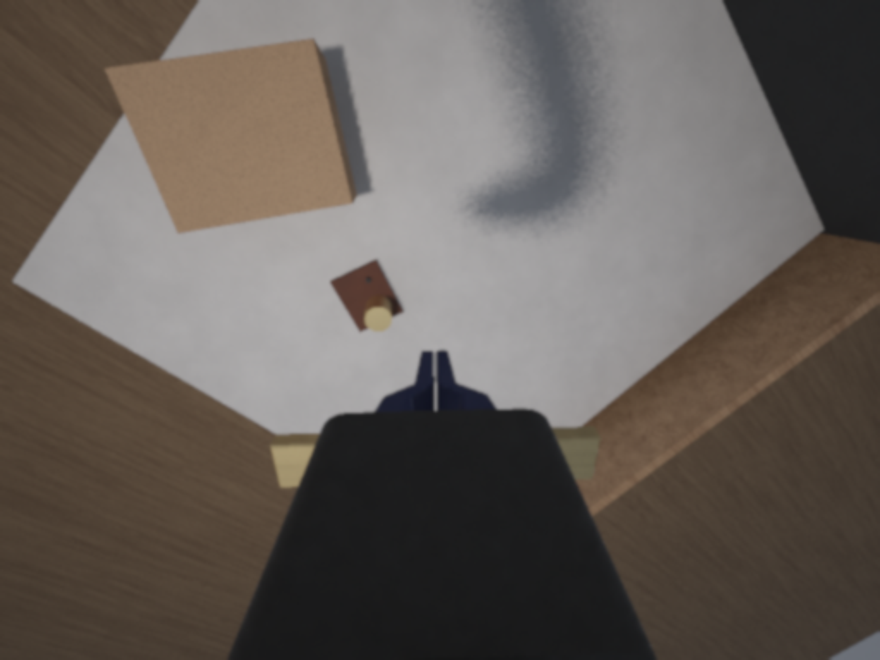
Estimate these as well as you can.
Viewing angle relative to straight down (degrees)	26
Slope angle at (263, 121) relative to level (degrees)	0
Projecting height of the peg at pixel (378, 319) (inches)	2
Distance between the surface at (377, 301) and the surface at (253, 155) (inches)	9
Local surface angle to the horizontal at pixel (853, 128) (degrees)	90
